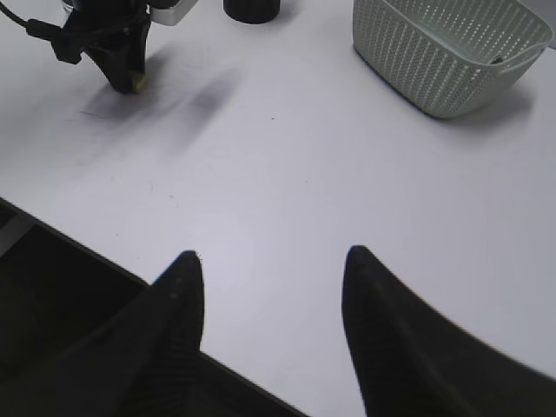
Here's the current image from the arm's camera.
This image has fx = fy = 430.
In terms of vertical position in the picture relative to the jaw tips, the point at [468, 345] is further down.
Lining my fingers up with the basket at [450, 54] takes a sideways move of 0.178 m right.
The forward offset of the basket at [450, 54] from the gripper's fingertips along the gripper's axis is 0.336 m.
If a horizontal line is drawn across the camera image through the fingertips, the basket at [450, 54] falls above it.
